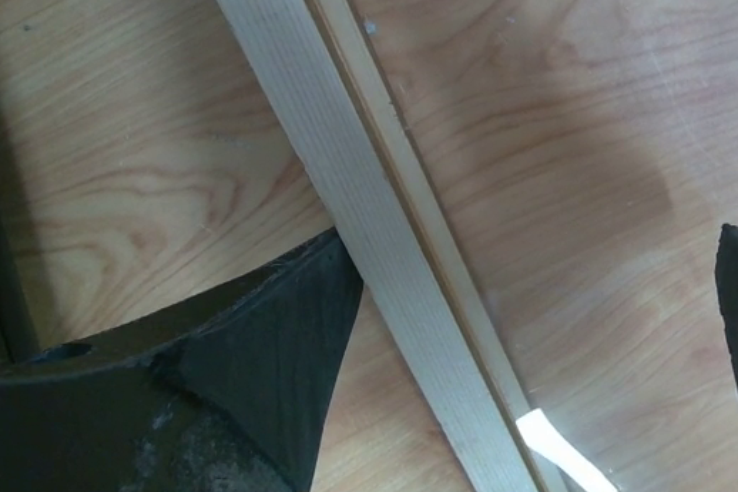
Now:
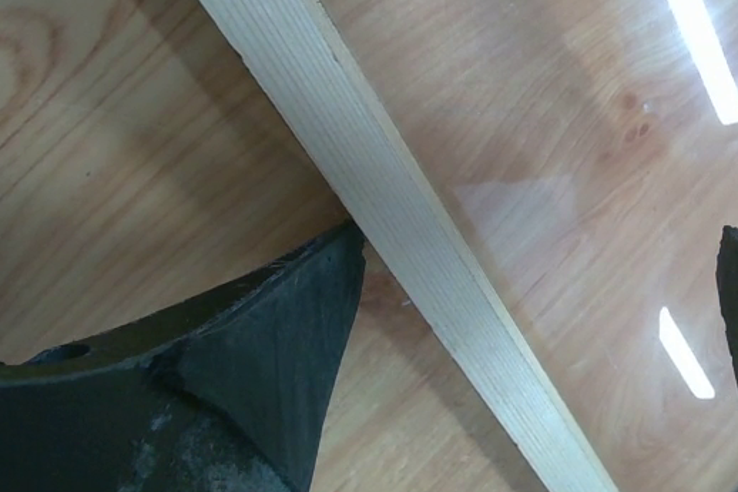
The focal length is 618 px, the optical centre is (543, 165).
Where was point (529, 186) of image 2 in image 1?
[613, 364]
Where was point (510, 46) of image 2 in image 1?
[620, 239]
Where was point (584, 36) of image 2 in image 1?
[702, 238]
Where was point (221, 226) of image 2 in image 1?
hidden
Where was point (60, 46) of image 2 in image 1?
[239, 198]
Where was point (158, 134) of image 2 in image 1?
hidden
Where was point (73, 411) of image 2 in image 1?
on the gripper
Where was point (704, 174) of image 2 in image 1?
out of view
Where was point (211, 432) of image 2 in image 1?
on the gripper
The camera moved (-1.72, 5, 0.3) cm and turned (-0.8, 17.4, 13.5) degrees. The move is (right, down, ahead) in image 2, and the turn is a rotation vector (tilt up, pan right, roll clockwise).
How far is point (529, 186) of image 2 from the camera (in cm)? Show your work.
Same point in image 1: (613, 364)
Lens distortion: small
With the camera's turn undone = (613, 364) rotated by (0.8, -17.4, -13.5) degrees = (469, 355)
Parallax in y = 355 − 186 = 169 px
Pixels from centre = 355 − 165 = 190 px
Depth = (focal length × move down − pixels from centre × move ahead) / parallax = (618 × 5 − 190 × 0.3) / 169 = (3090 − 57) / 169 = 3033 / 169 = 17.9 cm
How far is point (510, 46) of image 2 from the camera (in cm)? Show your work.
Same point in image 1: (620, 239)
Lens distortion: small
With the camera's turn undone = (620, 239) rotated by (0.8, -17.4, -13.5) degrees = (447, 233)
Parallax in y = 233 − 46 = 187 px
Pixels from centre = 233 − 165 = 68 px
Depth = (focal length × move down − pixels from centre × move ahead) / parallax = (618 × 5 − 68 × 0.3) / 187 = (3090 − 20.4) / 187 = 3069.6 / 187 = 16.4 cm
